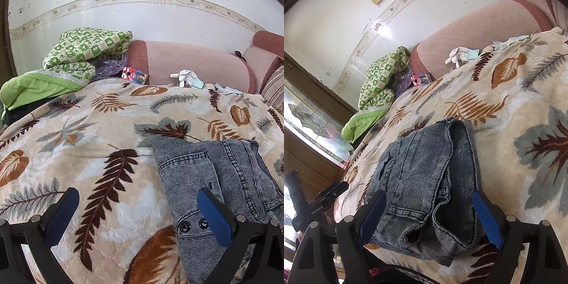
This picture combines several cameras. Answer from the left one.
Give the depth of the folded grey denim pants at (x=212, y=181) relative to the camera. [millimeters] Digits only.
169
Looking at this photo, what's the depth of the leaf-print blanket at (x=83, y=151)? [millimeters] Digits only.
267
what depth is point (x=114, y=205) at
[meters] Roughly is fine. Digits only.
0.19
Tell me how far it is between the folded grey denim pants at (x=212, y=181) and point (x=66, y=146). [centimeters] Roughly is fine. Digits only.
28
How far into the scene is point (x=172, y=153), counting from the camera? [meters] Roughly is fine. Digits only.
0.21
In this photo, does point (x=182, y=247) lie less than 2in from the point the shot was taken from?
no
